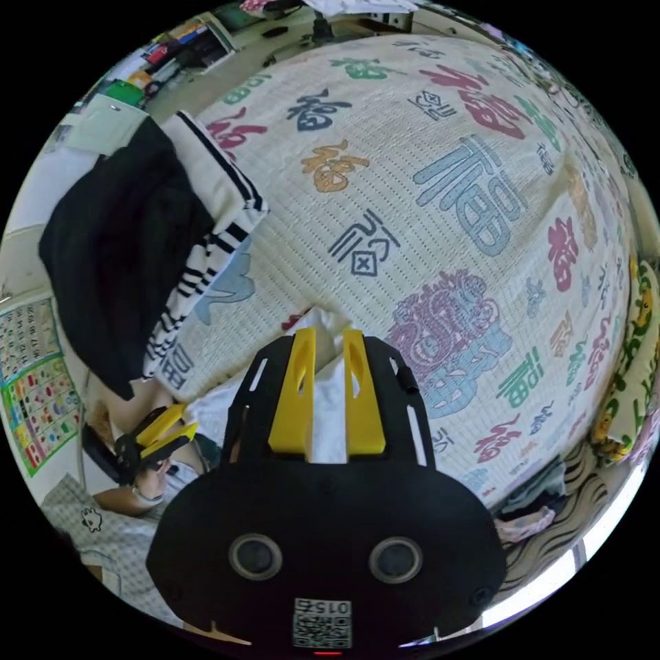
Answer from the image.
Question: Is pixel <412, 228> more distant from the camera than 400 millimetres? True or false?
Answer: False

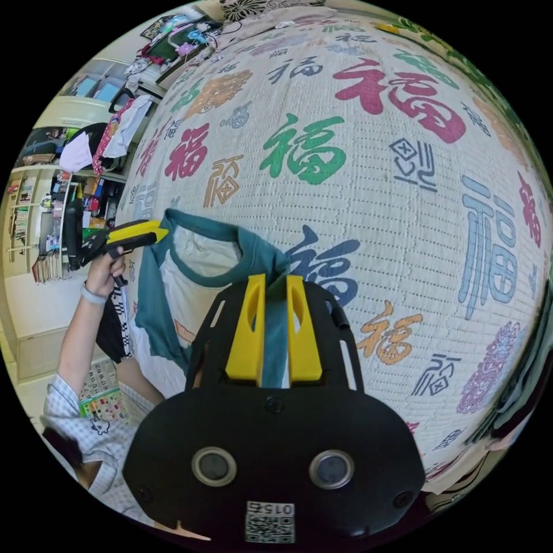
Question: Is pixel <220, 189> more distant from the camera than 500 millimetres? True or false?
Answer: False

